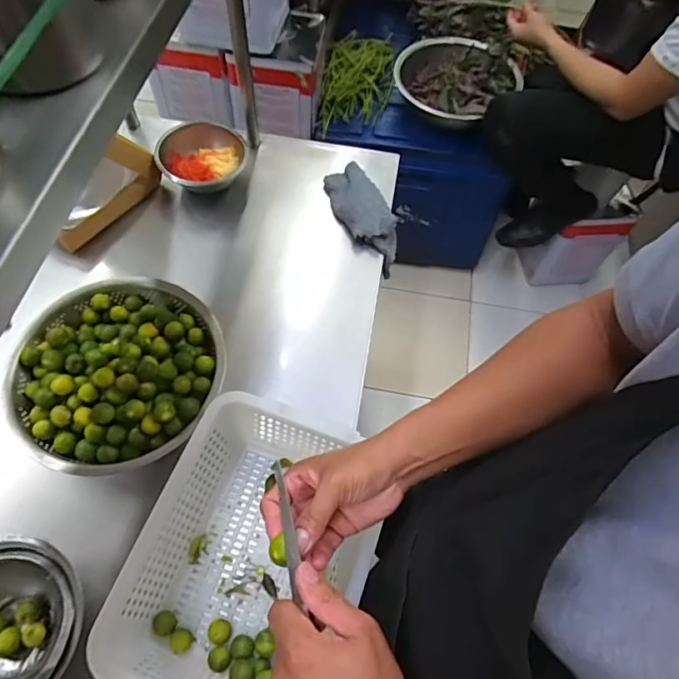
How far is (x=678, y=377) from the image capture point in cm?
28.2

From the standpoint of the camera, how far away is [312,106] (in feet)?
4.609

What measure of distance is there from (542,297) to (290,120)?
1130 millimetres

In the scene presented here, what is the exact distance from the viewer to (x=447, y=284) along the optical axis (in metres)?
1.867

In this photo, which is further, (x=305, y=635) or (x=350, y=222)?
(x=350, y=222)

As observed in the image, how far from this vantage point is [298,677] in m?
0.344

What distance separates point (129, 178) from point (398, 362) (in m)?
1.267

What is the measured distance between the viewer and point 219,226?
33.83 inches

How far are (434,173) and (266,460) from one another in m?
1.106

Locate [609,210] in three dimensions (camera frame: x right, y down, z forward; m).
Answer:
(0.882, -0.423, 1.636)

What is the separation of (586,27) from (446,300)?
117.2 cm

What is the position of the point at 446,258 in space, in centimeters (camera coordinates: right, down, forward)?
(39.0, -29.5, 181.6)

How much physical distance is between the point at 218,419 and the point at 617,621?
1.516ft

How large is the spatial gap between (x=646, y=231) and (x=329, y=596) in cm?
162.0

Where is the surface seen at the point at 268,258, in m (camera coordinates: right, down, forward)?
(-0.126, -0.143, 0.876)

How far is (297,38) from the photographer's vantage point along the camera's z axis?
4.512ft

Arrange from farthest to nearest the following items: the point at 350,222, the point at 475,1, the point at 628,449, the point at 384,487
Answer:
1. the point at 475,1
2. the point at 350,222
3. the point at 384,487
4. the point at 628,449

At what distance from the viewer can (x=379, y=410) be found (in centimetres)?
165.3

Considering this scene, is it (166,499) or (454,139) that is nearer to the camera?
(166,499)

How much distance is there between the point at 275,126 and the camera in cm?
147.1

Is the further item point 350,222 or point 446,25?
point 446,25

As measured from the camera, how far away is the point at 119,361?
2.076ft

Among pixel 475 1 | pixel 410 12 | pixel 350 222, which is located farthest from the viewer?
pixel 410 12
